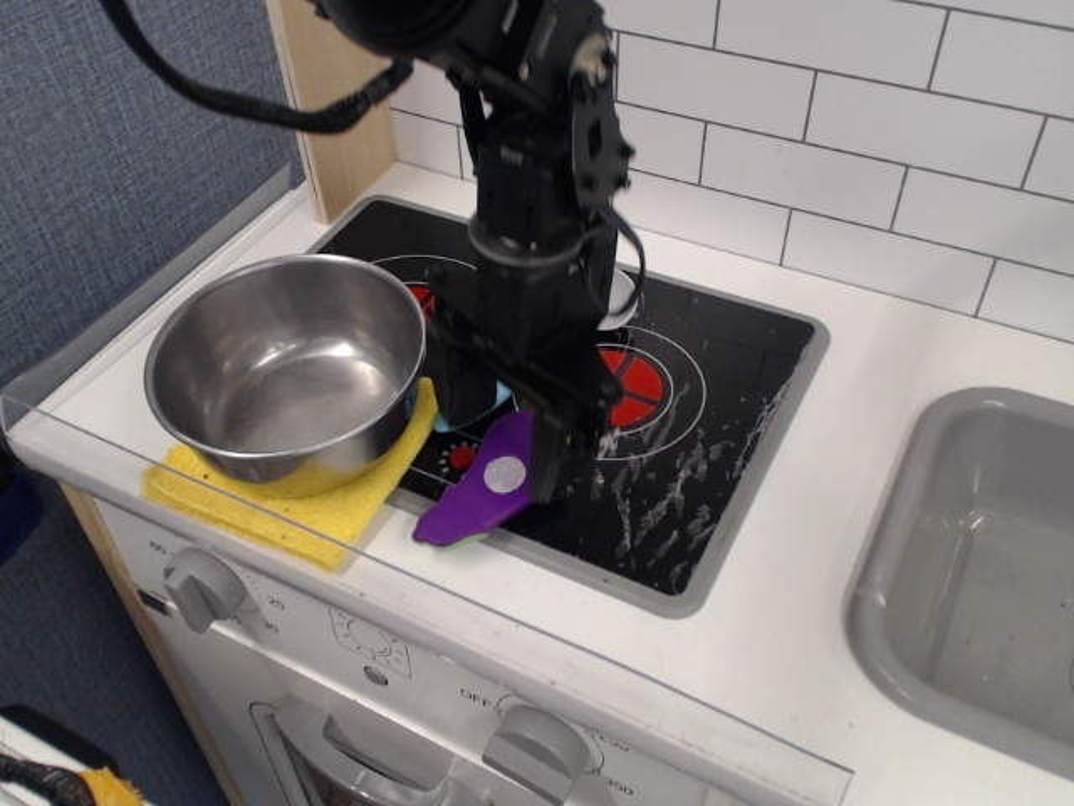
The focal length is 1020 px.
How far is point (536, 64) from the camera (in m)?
0.285
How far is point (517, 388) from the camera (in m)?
0.394
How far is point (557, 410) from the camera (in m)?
0.372
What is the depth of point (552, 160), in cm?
32.1
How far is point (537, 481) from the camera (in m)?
0.396
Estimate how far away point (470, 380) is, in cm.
42.4
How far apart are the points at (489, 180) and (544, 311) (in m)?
0.052
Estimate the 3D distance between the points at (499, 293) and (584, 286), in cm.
3.3
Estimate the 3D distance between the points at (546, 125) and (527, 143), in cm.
1.5
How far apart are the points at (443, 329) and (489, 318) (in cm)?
3.4
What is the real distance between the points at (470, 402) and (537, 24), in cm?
18.8
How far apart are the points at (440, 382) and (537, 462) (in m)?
0.058
